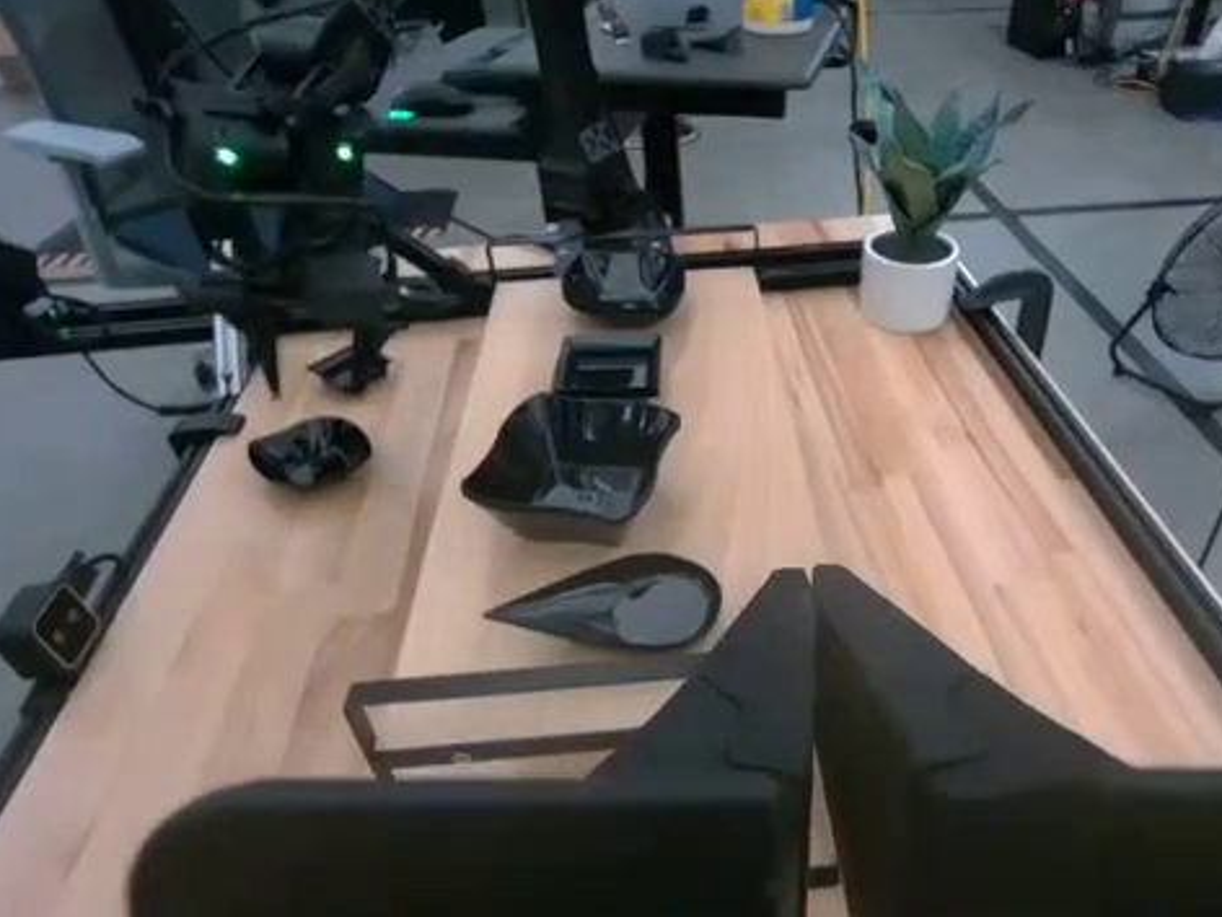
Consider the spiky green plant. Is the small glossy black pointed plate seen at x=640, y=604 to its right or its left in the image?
left

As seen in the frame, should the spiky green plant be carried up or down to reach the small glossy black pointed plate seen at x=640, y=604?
down

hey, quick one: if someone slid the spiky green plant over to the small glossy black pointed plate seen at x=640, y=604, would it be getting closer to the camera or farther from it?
closer

